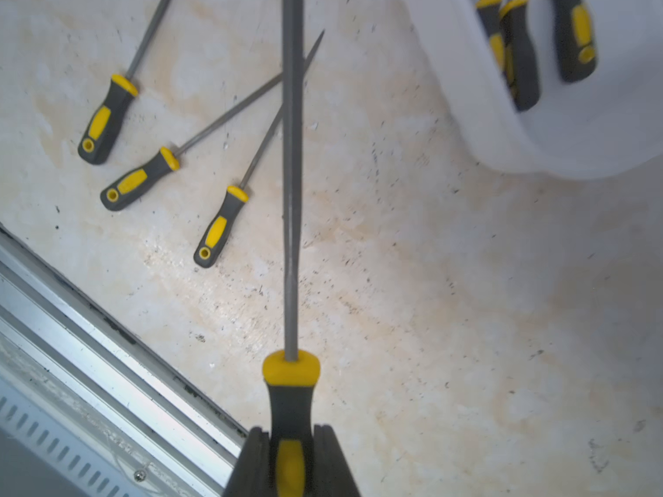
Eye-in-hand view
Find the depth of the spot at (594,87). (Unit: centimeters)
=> 22.1 cm
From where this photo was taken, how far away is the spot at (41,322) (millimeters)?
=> 203 mm
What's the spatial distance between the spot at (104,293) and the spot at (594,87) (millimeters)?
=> 372 mm
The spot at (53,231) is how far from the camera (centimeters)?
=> 19.9 cm
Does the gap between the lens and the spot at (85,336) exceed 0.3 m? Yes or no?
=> no
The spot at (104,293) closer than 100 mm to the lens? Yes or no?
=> no
